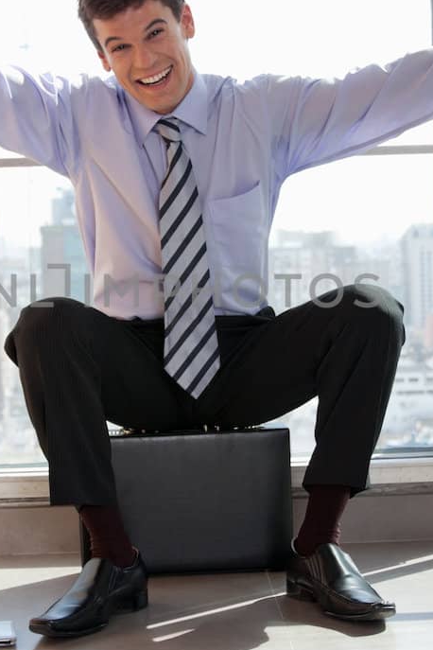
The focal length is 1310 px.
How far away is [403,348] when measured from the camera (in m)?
3.11

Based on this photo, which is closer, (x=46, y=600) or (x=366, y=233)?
(x=46, y=600)

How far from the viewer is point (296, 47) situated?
10.1 ft

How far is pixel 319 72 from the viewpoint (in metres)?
3.08

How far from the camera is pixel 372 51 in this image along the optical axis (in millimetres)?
3097

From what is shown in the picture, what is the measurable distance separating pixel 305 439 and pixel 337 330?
628 mm

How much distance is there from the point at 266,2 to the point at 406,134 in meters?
0.46

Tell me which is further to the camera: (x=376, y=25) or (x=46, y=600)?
(x=376, y=25)

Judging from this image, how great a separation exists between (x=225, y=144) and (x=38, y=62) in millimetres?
579

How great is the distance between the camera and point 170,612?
2.45m

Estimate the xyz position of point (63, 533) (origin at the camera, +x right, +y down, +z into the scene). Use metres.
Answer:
(-0.35, 0.48, 3.03)

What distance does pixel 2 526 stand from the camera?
3.02 meters

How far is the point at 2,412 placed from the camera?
121 inches

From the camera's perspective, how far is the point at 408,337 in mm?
3123

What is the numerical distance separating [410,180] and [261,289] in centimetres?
56

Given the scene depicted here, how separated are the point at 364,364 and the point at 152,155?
63 centimetres

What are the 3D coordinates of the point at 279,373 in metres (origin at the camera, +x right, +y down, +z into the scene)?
(0.13, 0.10, 2.64)

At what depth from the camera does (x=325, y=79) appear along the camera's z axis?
109 inches

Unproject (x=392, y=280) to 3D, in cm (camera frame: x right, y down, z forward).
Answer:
(42, -11, 312)

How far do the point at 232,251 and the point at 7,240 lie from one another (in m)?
0.62
